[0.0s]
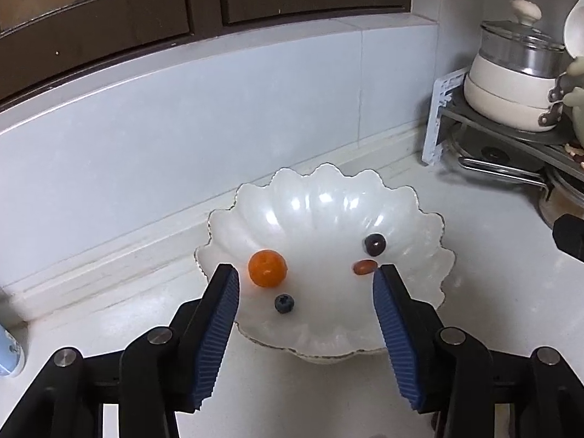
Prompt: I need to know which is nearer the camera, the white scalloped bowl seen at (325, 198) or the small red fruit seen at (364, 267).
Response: small red fruit

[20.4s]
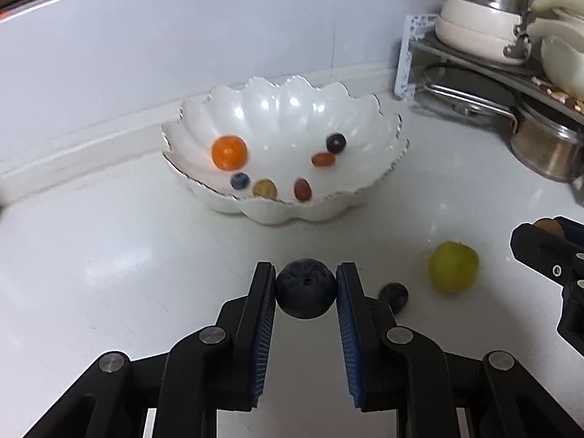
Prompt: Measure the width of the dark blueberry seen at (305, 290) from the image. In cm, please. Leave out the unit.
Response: 2.1

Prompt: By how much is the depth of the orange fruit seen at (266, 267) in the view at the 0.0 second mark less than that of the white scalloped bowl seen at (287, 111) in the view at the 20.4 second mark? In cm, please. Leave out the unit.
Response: 12.0

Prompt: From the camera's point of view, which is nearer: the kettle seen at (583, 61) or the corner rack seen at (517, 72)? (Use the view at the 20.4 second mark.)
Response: kettle

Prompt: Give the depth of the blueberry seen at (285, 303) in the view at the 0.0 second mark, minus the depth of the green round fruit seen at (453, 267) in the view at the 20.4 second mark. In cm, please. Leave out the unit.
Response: 9.2

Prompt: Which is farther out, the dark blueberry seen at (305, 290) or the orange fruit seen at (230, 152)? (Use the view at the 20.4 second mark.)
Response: orange fruit

